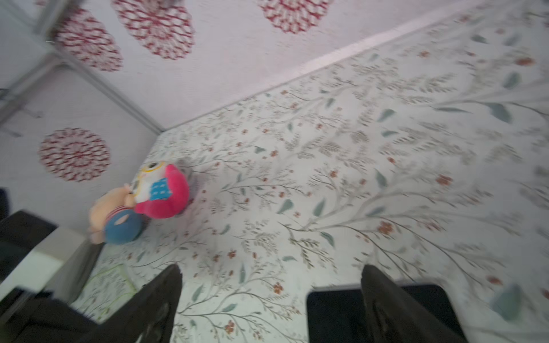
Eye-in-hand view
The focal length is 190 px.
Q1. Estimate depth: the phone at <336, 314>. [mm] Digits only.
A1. 222

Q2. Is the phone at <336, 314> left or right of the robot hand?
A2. right

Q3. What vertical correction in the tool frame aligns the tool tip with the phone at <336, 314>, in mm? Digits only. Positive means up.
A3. -153

